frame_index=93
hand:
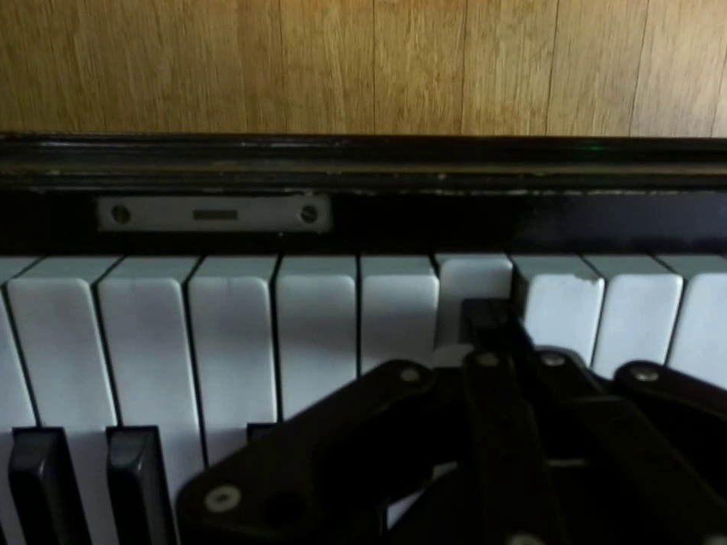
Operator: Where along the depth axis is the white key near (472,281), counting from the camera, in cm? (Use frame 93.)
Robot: 16.2
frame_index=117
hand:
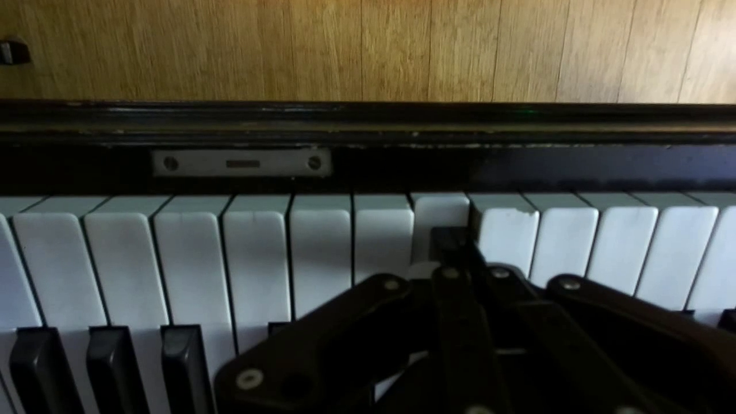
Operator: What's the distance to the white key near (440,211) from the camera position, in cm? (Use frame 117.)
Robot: 16.2
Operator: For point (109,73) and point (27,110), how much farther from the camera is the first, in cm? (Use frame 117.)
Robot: 61.0
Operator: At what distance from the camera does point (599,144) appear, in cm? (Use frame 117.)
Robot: 17.2
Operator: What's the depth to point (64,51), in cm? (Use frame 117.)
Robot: 77.7
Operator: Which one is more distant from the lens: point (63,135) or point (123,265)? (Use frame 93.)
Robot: point (63,135)
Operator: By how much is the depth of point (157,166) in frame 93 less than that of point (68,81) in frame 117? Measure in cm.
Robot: 62.2
